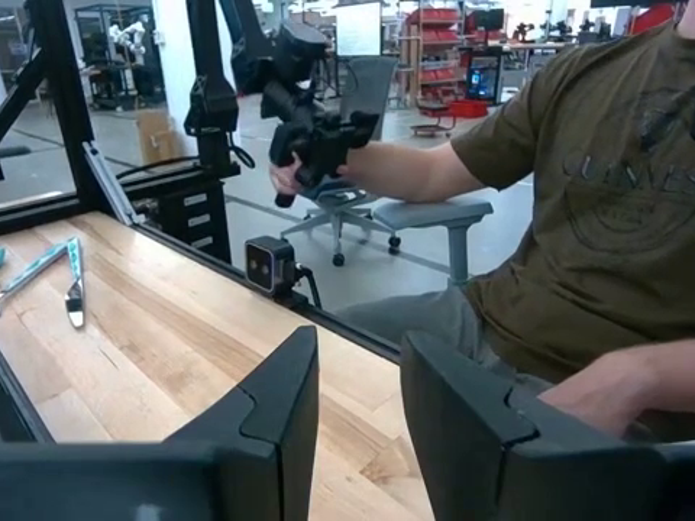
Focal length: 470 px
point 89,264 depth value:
20 in
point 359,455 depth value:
11 in
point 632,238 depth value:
18 in
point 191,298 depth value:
18 in
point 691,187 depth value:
17 in
